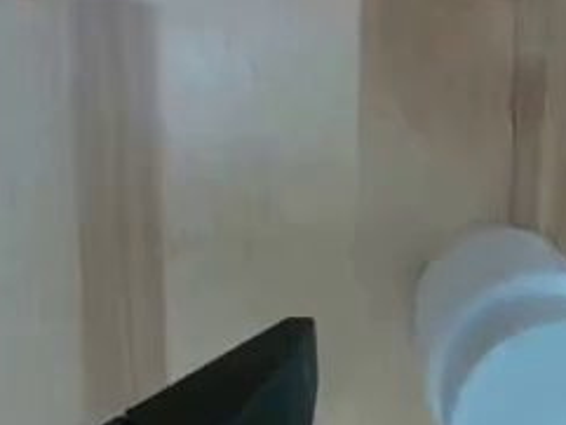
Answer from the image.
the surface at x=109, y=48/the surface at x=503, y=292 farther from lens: the surface at x=109, y=48
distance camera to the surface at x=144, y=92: 18.6 centimeters
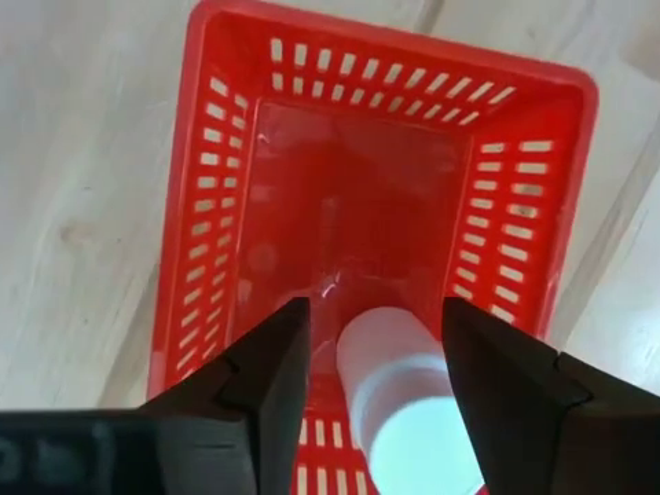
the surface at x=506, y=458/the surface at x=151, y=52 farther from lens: the surface at x=151, y=52
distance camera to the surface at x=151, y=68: 16.6 centimeters
